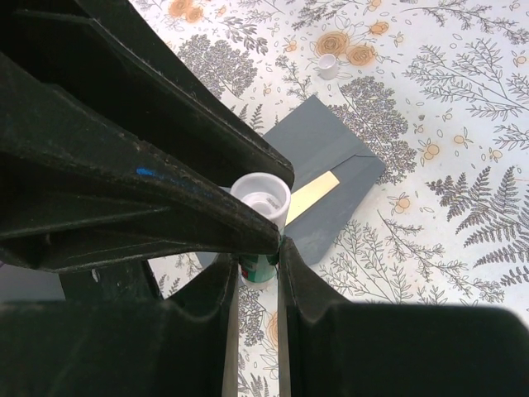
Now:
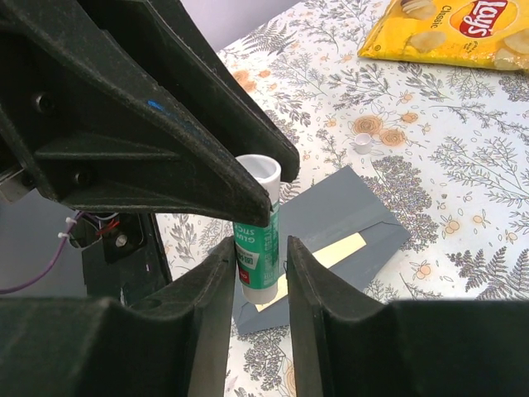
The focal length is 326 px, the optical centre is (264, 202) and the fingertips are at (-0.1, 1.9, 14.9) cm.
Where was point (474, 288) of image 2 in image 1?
[456, 216]
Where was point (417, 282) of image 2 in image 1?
[396, 217]
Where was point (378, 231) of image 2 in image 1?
[352, 167]
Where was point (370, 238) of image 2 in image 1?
[343, 175]
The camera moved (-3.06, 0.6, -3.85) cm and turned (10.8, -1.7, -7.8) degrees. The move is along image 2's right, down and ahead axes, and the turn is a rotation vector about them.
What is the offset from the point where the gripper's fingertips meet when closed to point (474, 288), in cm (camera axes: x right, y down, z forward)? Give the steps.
In image 1: (456, 216)
Lens distortion: small
Corrected for the turn = (456, 216) rotated by (-10.8, 1.7, 7.8) degrees = (468, 308)
Disparity in y = 308 − 288 = 20 px
Pixels from centre = 308 − 202 = 106 px
Depth = (focal length × move down − pixels from centre × move ahead) ÷ disparity = (326 × 0.6 − 106 × (-3.85)) ÷ 20 = (195.6 − (-408.1)) ÷ 20 = 603.7 ÷ 20 = 30.2 cm
Right of the camera ≈ 19.7 cm
Down from the camera ≈ 8.1 cm
From the fingertips = (right, down, depth) − fingertips = (19.7, 8.1, 30.2) − (-0.1, 1.9, 14.9) = (19.8, 6.2, 15.3) cm
Would the fingertips close on that exact spot? no
